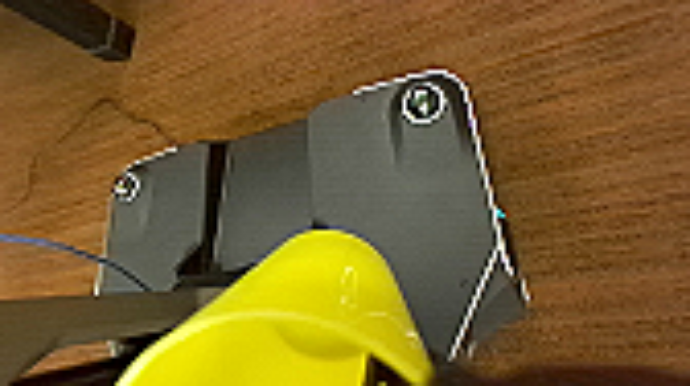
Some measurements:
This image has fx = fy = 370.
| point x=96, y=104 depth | 1.005 metres |
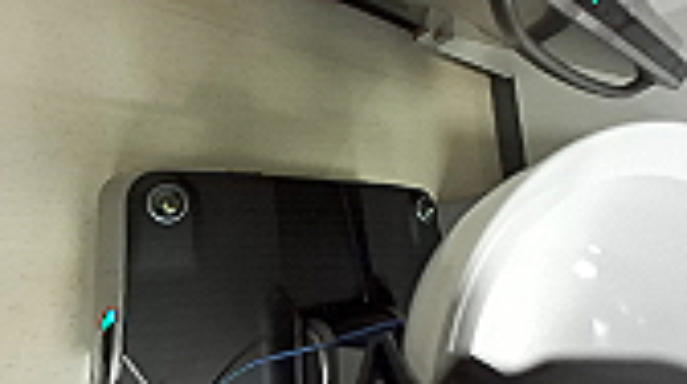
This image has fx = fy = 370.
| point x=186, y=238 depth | 0.538 metres |
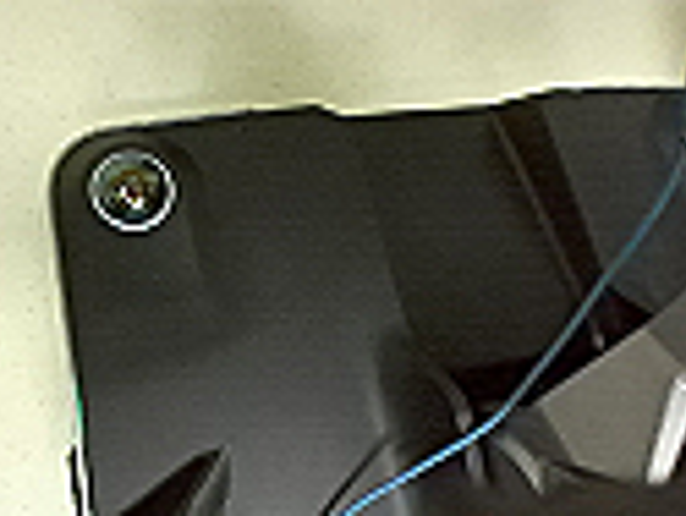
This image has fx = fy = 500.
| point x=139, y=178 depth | 0.320 metres |
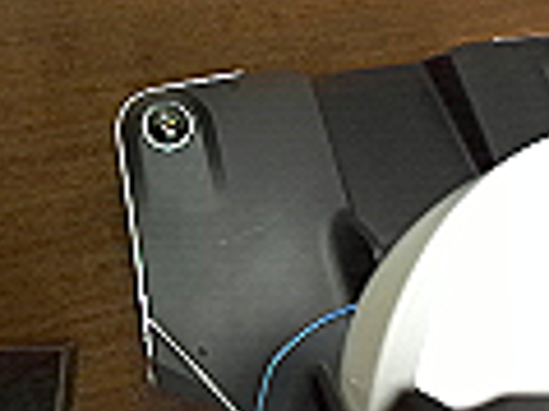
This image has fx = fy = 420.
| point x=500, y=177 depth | 0.133 metres |
